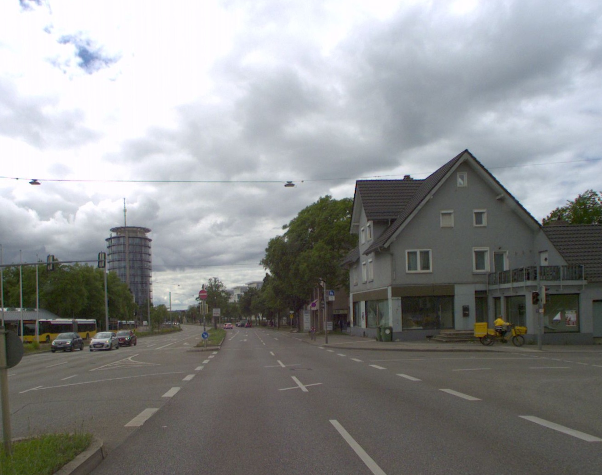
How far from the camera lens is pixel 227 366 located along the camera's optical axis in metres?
16.2

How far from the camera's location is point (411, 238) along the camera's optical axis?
30.2 metres

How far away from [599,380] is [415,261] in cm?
1775

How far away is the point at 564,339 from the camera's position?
26.0 meters

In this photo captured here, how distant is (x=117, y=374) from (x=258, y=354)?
29.0 ft

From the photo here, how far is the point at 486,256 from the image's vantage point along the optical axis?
1209 inches

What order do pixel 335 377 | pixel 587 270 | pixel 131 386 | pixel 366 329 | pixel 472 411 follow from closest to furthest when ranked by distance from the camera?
pixel 472 411 → pixel 131 386 → pixel 335 377 → pixel 587 270 → pixel 366 329

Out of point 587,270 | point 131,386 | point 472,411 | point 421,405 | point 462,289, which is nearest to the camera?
point 472,411

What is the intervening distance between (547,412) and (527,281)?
68.1 ft

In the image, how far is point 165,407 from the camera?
760cm

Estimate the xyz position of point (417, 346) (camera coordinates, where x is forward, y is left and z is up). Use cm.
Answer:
(2386, -598, -573)

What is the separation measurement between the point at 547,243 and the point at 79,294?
65.9m

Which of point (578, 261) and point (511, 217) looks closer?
point (578, 261)

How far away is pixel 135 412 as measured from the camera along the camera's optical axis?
707cm

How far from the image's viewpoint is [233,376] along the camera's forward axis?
42.2ft

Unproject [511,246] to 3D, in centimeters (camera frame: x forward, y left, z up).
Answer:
(3095, -1324, -82)

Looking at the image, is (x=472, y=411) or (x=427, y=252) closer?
(x=472, y=411)

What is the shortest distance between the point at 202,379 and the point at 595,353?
61.7 feet

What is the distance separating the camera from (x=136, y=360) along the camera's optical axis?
21.0 metres

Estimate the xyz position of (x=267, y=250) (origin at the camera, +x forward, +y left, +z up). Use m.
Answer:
(49.48, 3.96, -1.57)

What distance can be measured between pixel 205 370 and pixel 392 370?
6192 mm

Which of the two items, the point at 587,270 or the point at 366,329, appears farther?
the point at 366,329

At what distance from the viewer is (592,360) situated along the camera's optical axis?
18339 mm
